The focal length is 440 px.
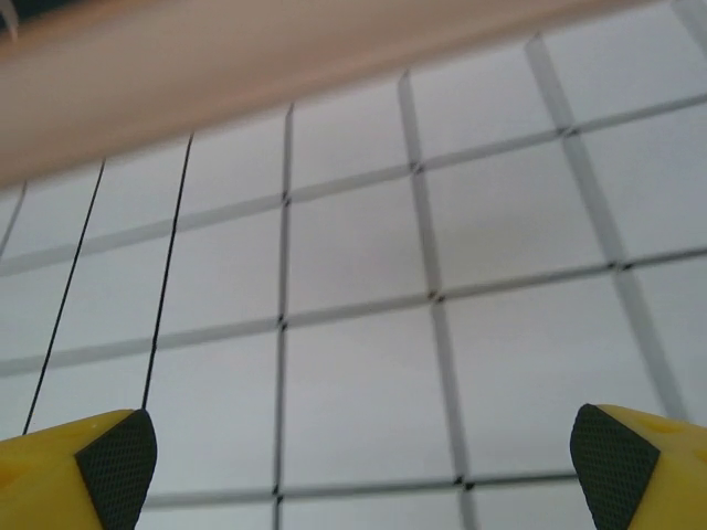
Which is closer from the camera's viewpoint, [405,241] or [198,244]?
[405,241]

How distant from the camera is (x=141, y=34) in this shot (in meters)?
0.353

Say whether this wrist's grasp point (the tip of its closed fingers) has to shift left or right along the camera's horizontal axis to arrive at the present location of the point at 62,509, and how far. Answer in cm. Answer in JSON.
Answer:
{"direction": "left", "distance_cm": 4.7}

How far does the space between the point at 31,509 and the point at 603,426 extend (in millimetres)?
95

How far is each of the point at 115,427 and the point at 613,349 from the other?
0.223 m

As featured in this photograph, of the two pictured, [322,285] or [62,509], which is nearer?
[62,509]

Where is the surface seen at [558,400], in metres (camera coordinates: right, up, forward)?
(0.102, -0.065, 0.216)

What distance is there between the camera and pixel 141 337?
0.315 metres

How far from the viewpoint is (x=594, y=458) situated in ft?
0.277

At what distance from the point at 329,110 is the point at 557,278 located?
225 millimetres

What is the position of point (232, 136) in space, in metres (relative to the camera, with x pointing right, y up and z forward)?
(-0.107, 0.118, 0.385)

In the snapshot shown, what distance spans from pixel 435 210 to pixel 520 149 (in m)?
0.070

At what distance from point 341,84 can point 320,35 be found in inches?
1.63

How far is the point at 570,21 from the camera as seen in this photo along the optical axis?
32.4 cm

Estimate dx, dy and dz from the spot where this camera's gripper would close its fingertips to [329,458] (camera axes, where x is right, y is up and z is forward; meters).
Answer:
(-0.015, -0.069, 0.144)

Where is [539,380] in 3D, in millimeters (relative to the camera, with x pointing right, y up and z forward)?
(96, -57, 222)

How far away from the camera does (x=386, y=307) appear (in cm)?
26.7

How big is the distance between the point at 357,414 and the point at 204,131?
0.970 ft

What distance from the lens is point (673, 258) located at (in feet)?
0.752

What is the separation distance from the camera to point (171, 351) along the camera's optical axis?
30.1cm

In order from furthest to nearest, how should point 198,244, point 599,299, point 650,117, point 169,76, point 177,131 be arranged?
point 177,131, point 169,76, point 198,244, point 650,117, point 599,299

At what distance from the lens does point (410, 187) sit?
0.302m

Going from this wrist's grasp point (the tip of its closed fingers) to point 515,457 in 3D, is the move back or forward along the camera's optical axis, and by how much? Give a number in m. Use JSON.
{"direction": "forward", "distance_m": 0.117}

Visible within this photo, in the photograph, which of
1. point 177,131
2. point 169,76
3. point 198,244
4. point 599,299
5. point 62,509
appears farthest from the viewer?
point 177,131

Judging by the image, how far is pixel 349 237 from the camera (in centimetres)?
29.8

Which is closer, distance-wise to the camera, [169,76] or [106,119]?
[169,76]

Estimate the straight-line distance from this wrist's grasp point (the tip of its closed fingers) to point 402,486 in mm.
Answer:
149
